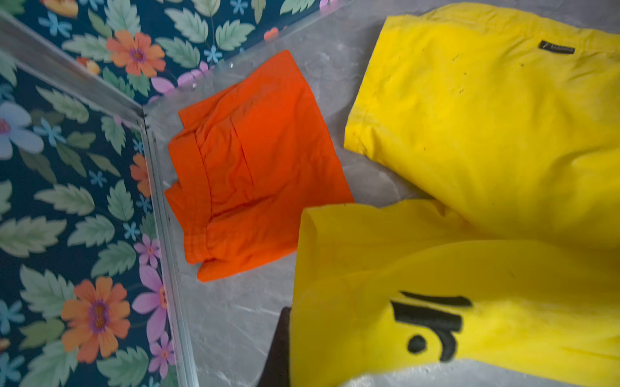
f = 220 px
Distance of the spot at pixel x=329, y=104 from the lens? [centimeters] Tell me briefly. From the viewpoint of this photo, the spot at pixel x=329, y=104 is 37.2cm away.
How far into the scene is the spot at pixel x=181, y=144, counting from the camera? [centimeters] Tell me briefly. From where the picture was taken, the spot at pixel x=181, y=144 is about 36.1cm away.
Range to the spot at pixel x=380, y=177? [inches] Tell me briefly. Seen from the camera, the spot at pixel x=380, y=177 lies at a depth of 13.0in.
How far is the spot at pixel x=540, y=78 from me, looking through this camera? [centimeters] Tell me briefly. In this image, the depth of the spot at pixel x=540, y=78 is roughly 28.6cm.
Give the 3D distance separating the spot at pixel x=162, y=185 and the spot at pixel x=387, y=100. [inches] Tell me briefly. The 3D distance between the spot at pixel x=162, y=185 and the spot at pixel x=387, y=100 comes to 16.6in.
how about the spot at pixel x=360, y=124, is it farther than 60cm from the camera No
